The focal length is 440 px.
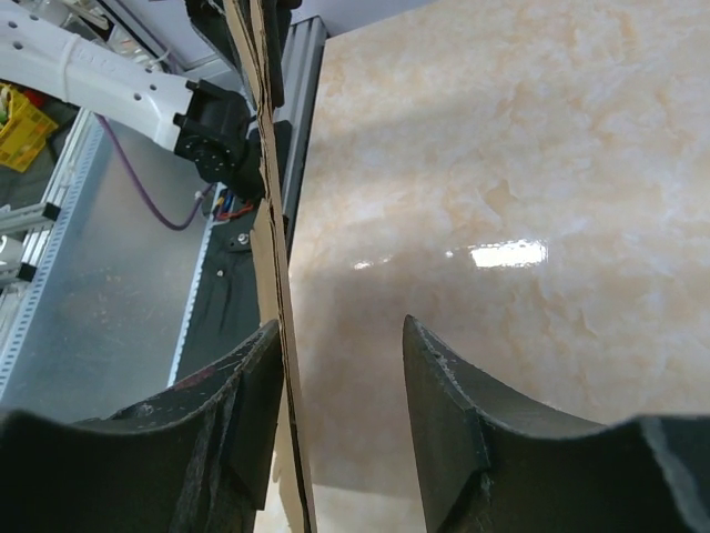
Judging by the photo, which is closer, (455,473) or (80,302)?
(455,473)

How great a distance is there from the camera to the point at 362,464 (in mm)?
392

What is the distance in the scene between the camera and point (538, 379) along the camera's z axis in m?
0.356

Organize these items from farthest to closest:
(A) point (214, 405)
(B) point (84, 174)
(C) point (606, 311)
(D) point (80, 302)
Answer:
(B) point (84, 174) > (D) point (80, 302) > (C) point (606, 311) > (A) point (214, 405)

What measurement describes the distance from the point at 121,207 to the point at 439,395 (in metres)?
0.756

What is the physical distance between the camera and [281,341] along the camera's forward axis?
0.136 meters

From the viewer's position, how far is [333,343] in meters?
0.452

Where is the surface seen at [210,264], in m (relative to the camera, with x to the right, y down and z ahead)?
(-0.189, -0.007, 0.566)

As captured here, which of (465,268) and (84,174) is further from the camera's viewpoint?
(84,174)

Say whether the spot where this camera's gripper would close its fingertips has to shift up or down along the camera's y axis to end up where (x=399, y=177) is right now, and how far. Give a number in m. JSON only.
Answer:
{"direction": "up", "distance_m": 0.126}

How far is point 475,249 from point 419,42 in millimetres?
314

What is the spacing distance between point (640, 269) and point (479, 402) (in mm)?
347

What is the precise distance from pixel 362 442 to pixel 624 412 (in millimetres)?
216

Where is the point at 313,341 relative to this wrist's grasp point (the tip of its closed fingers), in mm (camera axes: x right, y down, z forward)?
(-41, 56, 315)

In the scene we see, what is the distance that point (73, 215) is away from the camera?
30.25 inches

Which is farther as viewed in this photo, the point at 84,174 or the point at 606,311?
the point at 84,174

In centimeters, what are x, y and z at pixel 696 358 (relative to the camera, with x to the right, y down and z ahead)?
(25.1, 6.5, 31.6)

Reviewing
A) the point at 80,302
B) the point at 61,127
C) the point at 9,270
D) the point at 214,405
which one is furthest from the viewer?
the point at 61,127

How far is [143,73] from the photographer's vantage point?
17.22 inches

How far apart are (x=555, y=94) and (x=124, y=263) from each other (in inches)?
24.30

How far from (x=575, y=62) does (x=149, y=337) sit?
600mm

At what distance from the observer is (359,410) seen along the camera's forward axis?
413 millimetres

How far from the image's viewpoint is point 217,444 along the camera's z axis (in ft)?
0.240

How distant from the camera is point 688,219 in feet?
1.158

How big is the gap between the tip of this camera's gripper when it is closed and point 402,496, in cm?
28.1

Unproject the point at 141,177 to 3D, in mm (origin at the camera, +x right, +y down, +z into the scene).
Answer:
(-359, -156, 726)

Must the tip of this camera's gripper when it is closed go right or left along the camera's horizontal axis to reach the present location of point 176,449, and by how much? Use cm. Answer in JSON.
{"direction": "left", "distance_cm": 1.9}
